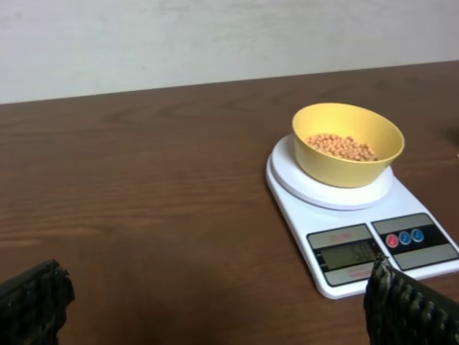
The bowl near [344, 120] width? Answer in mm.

114 mm

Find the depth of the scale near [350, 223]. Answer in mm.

319 mm

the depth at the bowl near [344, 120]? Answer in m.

0.387 m

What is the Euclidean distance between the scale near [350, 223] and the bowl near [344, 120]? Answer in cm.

13.8 cm

